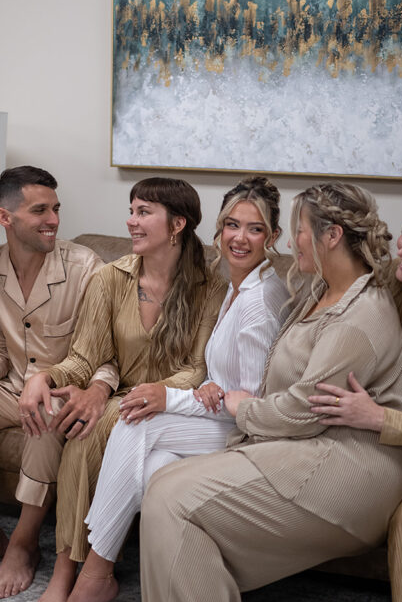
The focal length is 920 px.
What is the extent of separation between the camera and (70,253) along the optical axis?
10.5ft

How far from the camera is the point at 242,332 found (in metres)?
2.59

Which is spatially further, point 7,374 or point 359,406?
point 7,374

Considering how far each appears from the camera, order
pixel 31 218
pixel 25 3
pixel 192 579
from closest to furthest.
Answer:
pixel 192 579, pixel 31 218, pixel 25 3

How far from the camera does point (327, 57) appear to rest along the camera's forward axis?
11.4 feet

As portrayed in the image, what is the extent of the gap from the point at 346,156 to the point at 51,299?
50.1 inches

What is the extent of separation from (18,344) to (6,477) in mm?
434

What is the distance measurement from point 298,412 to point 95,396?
2.52ft

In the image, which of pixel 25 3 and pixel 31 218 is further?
pixel 25 3

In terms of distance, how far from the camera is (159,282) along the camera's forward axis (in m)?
2.92

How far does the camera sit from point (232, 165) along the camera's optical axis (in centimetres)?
372

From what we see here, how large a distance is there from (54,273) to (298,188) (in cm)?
110

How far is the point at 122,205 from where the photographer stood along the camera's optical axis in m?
3.97

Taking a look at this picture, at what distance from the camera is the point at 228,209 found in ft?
8.89

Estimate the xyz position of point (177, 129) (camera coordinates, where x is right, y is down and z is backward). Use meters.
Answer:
(-0.10, -0.72, -3.79)

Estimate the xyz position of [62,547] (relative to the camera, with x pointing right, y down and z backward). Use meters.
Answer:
(-0.40, 0.70, -2.71)

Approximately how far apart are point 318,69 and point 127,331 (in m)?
1.34

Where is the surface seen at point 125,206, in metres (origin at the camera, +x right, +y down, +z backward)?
(-0.33, -0.41, -3.97)

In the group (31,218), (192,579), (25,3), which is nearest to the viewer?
(192,579)

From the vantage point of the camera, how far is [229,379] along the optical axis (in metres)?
2.67

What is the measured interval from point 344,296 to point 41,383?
98 centimetres

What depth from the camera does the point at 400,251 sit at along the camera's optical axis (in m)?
2.45
